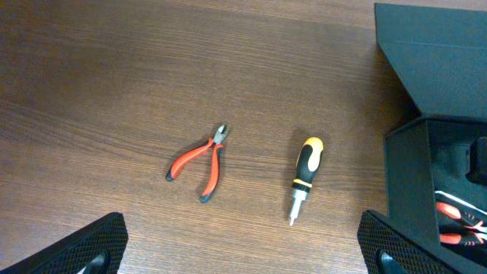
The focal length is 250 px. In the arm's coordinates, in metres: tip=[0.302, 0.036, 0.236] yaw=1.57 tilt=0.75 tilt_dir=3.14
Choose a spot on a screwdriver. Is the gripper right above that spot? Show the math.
Screwdriver: pixel (308, 162)
Going straight down, the gripper lands at: (242, 216)
Offset right in the picture ≈ 0.086 m
Offset up in the picture ≈ 0.068 m
Picture right, in the arm's axes = (cos(yaw), sin(yaw)) = (cos(1.57), sin(1.57)) = (0.001, 1.000)
Picture up, in the arm's axes = (-sin(yaw), cos(yaw)) = (-1.000, 0.001)
Move = offset right × picture right + offset up × picture up = 0.086 × (0.001, 1.000) + 0.068 × (-1.000, 0.001) = (-0.068, 0.086) m
New position = tip + move = (0.302, 0.036) + (-0.068, 0.086) = (0.234, 0.122) m
Distance to move = √((-0.068)² + 0.086²) = 0.110 m
Lined up (within 0.02 m)? 0.110 ≥ 0.02, so no
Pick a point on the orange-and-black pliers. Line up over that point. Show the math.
Orange-and-black pliers: pixel (214, 143)
Going straight down, the gripper lands at: (242, 216)
Offset right in the picture ≈ -0.040 m
Offset up in the picture ≈ 0.097 m
Picture right, in the arm's axes = (cos(yaw), sin(yaw)) = (cos(1.57), sin(1.57)) = (0.001, 1.000)
Picture up, in the arm's axes = (-sin(yaw), cos(yaw)) = (-1.000, 0.001)
Move = offset right × picture right + offset up × picture up = -0.040 × (0.001, 1.000) + 0.097 × (-1.000, 0.001) = (-0.097, -0.040) m
New position = tip + move = (0.302, 0.036) + (-0.097, -0.040) = (0.205, -0.004) m
Distance to move = √((-0.097)² + (-0.040)²) = 0.105 m
Lined up already (within 0.02 m)? 0.105 ≥ 0.02, so no
